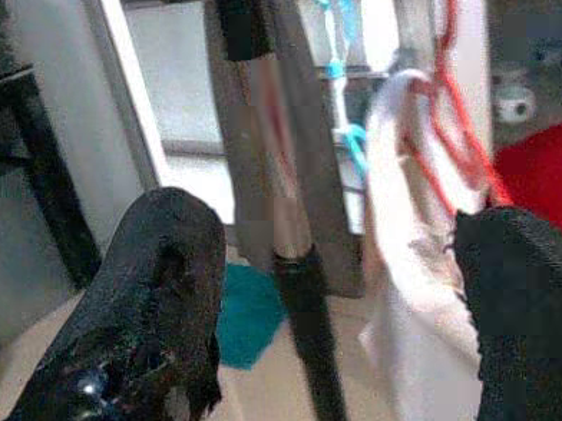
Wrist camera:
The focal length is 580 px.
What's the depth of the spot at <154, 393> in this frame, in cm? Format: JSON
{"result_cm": 6.5}

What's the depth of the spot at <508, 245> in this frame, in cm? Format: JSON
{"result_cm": 8.5}

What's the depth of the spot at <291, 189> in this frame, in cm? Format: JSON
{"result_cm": 33.1}

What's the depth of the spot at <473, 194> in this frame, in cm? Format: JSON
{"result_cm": 31.7}

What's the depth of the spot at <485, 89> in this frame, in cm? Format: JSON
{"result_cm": 73.5}

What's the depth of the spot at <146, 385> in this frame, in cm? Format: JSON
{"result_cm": 6.5}

